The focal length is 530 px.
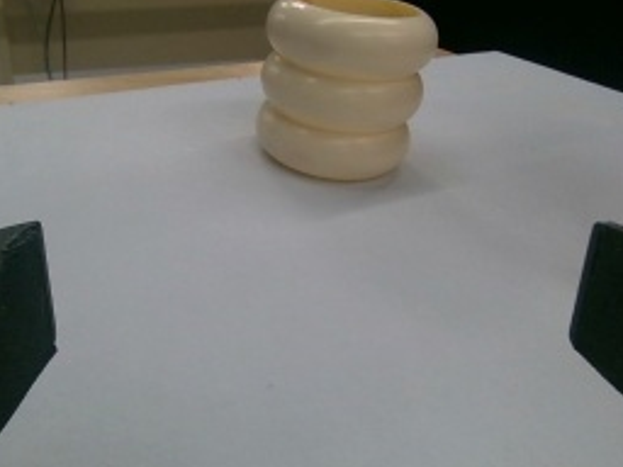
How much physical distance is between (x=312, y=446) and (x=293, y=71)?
21.5 cm

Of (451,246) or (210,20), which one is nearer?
(451,246)

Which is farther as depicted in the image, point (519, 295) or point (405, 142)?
point (405, 142)

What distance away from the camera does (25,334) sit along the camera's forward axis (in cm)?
7.6

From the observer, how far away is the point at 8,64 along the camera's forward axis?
1.379m

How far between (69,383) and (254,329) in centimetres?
7.4

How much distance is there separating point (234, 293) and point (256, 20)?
1.620 meters

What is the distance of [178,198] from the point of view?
0.296m

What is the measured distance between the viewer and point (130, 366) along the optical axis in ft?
0.625

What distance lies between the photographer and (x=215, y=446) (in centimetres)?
17.0

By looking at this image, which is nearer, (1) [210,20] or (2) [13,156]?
(2) [13,156]

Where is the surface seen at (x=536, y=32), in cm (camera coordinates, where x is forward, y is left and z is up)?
(104.8, -42.4, 38.2)

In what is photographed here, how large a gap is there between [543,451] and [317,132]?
0.204m

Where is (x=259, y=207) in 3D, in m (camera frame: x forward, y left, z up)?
(0.299, 0.030, 0.014)

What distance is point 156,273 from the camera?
0.778ft

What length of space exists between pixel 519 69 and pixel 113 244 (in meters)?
0.552

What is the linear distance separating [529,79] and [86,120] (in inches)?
18.88

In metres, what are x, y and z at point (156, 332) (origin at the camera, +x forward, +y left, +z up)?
(0.207, 0.062, -0.040)

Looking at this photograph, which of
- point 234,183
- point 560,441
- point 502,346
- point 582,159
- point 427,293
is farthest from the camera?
point 582,159

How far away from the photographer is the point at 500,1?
1130 mm

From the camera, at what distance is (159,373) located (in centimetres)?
19.0

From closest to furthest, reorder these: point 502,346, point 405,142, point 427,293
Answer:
point 502,346, point 427,293, point 405,142

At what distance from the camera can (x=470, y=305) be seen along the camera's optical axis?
0.256 metres
